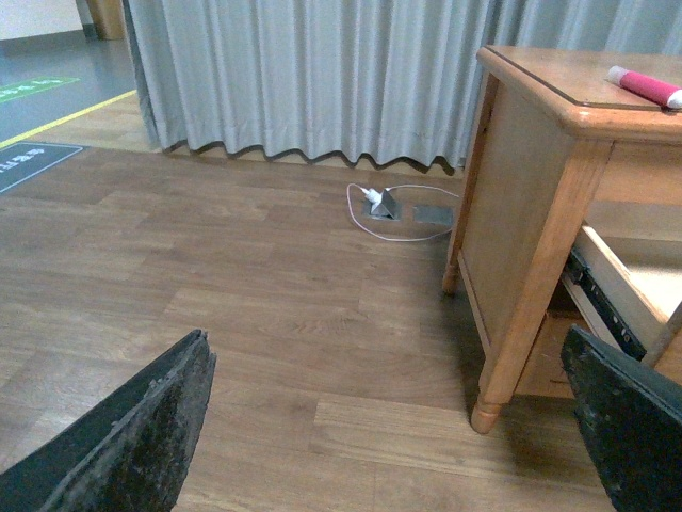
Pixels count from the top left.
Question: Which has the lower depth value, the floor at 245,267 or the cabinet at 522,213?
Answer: The cabinet.

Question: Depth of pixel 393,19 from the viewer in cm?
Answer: Approximately 131.8 cm.

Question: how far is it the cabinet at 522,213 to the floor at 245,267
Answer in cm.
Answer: Approximately 69.5 cm.

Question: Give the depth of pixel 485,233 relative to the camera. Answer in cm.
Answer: Approximately 70.8 cm.

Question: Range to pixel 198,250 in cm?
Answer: Approximately 109.1 cm.

